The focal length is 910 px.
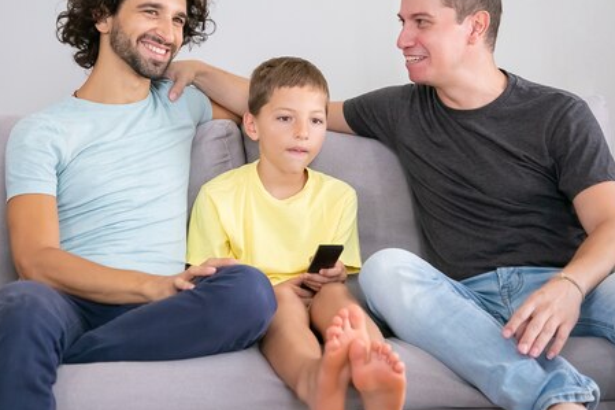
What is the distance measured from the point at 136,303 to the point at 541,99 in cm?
99

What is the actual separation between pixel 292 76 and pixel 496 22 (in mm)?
532

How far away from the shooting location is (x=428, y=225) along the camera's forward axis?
2122mm

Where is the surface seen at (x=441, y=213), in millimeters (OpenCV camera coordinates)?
(303, 18, 2069)

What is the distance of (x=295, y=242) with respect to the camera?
1986 millimetres

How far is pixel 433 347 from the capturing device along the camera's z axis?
5.57ft

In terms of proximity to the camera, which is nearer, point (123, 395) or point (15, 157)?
point (123, 395)

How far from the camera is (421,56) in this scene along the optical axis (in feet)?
6.94

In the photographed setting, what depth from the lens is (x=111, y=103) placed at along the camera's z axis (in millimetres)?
2089

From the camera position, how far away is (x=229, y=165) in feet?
7.17

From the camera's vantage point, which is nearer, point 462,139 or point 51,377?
point 51,377

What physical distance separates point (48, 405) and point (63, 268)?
15.3 inches

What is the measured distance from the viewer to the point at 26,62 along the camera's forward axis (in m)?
2.61

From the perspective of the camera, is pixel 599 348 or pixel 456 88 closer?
pixel 599 348

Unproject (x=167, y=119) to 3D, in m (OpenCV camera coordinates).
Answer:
(-0.32, -0.20, 2.12)

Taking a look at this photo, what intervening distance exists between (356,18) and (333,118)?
2.20ft

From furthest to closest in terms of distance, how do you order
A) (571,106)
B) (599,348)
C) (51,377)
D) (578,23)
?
(578,23) → (571,106) → (599,348) → (51,377)

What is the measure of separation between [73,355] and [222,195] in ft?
1.78

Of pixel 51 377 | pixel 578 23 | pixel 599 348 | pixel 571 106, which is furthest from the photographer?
pixel 578 23

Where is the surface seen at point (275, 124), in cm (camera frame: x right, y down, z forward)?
(-7, -18, 202)

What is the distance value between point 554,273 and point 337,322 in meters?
0.64

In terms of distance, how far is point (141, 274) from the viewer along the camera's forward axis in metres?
1.76

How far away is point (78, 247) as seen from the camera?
1918 mm
